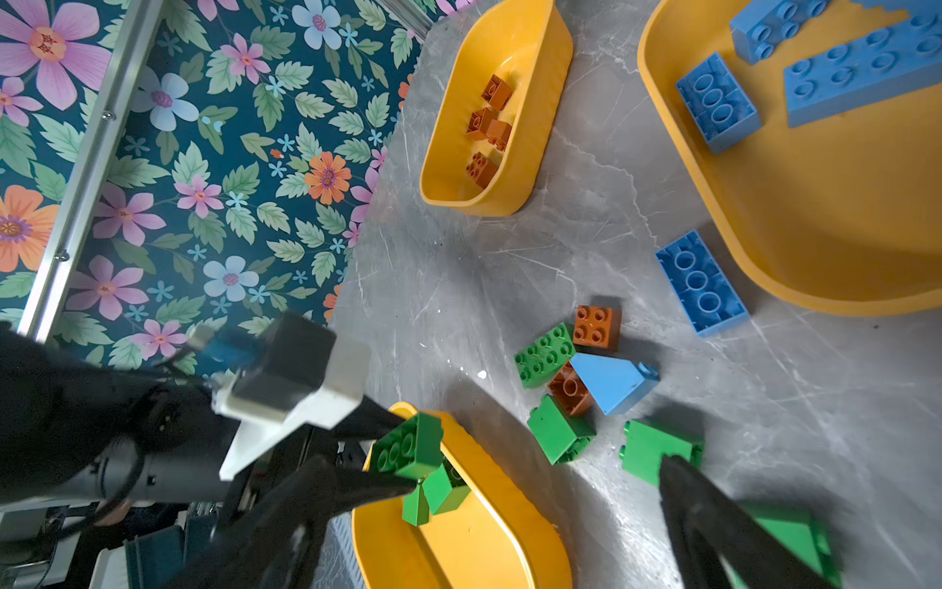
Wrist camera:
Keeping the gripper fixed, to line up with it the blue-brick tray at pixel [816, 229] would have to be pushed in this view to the left.
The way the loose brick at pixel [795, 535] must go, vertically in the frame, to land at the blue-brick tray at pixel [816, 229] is up.
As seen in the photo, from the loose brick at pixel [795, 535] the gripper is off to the left.
